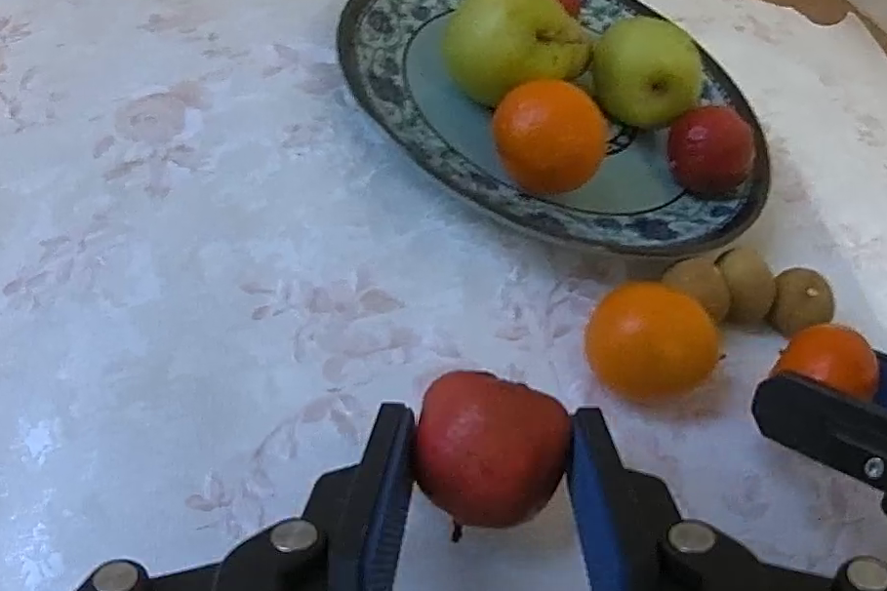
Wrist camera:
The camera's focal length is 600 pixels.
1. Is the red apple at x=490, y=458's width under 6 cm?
Yes
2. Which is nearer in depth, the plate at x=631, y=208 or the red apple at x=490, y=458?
The red apple
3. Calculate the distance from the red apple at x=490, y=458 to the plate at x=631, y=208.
12.3 cm
